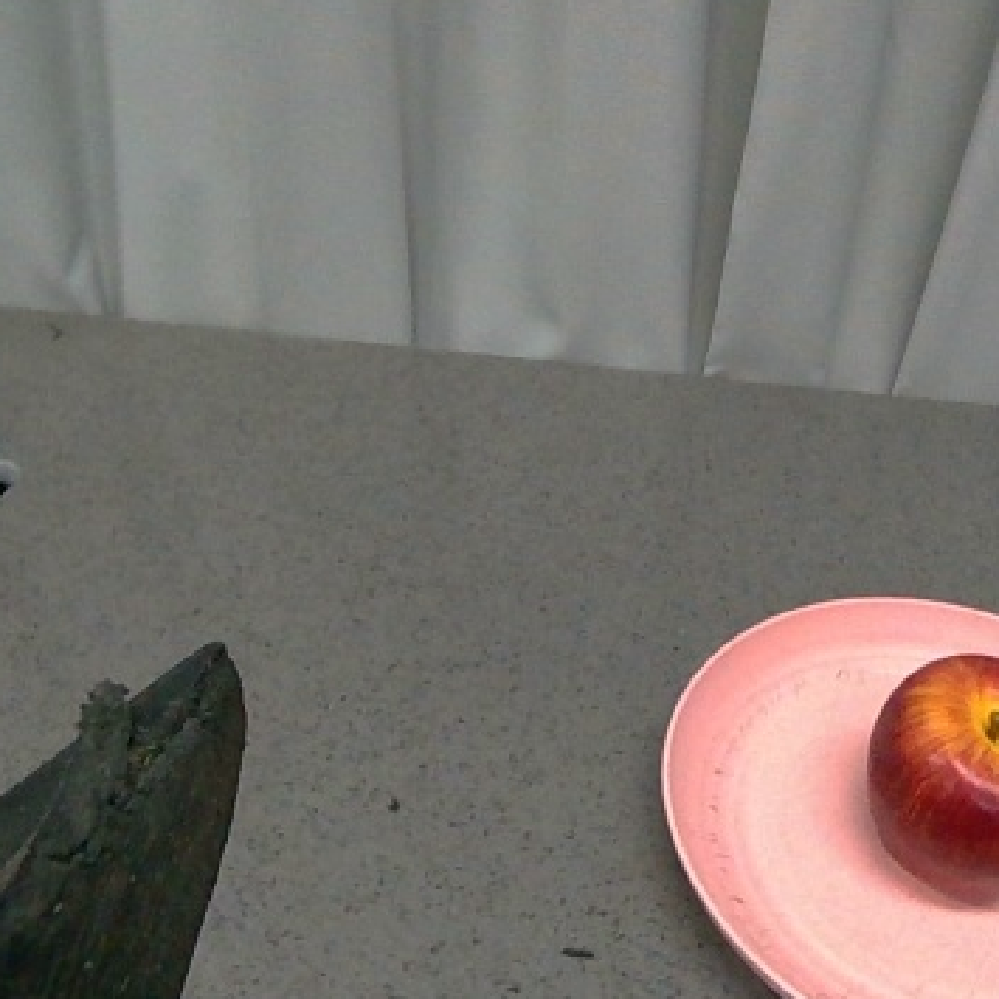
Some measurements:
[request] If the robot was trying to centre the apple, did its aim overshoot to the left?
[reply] Yes.
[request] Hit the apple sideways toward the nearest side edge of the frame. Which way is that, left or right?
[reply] Right.
